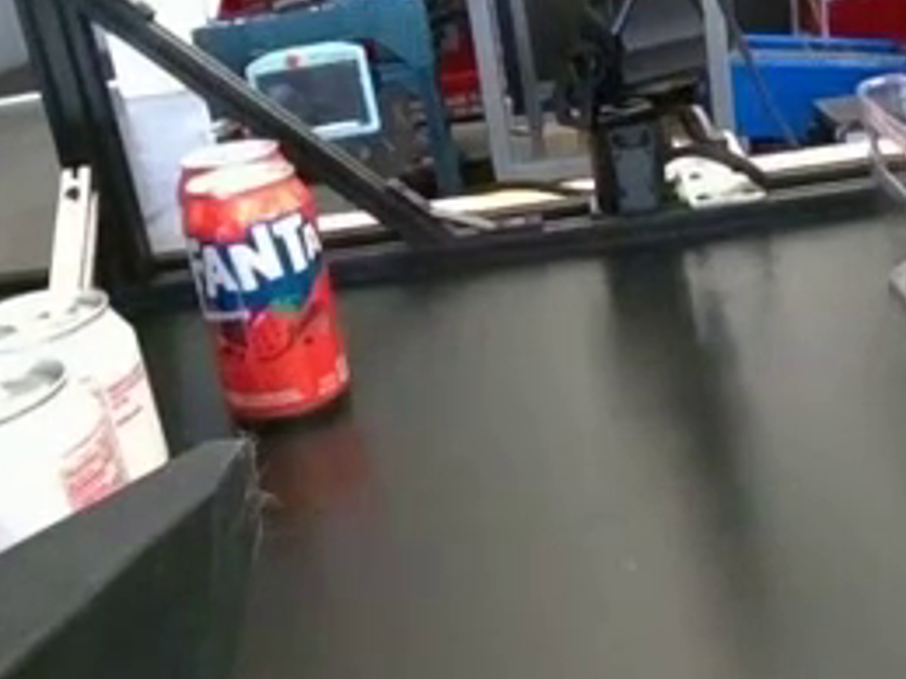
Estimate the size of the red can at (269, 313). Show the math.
True size ≈ 12.5 cm
Endpoints: (237, 165), (291, 415)
Apparent size = √((291 − 237)² + (415 − 165)²) = 256 px
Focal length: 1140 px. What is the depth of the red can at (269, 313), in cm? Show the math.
Depth = focal length × true size ÷ apparent size = 1140 × 12.5 ÷ 256 = 55.7 cm
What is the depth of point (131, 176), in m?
0.78
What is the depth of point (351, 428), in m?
0.56
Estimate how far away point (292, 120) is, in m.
0.75
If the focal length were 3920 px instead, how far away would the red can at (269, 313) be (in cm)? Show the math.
Depth = focal length × true size ÷ apparent size = 3920 × 12.5 ÷ 256 = 191.4 cm
